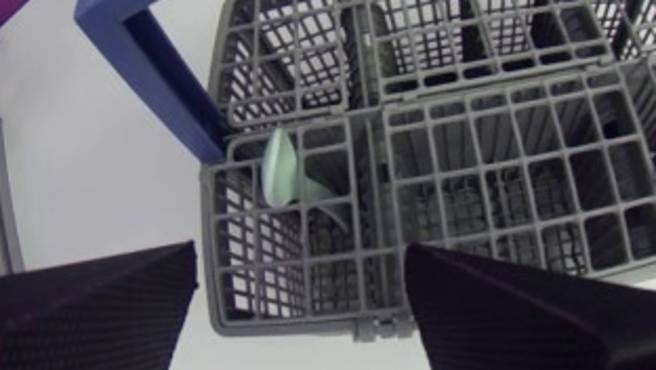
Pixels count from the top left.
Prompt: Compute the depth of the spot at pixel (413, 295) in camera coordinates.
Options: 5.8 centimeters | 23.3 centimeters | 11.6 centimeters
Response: 11.6 centimeters

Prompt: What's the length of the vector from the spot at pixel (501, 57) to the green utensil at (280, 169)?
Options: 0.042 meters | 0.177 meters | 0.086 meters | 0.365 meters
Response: 0.086 meters

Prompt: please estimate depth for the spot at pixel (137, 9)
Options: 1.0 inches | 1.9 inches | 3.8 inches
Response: 3.8 inches

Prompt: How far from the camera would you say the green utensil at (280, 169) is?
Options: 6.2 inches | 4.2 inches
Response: 6.2 inches

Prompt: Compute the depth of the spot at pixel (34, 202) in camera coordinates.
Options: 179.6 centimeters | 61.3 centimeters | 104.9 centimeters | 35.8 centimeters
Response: 35.8 centimeters

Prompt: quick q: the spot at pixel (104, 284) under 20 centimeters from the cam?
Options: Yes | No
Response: Yes

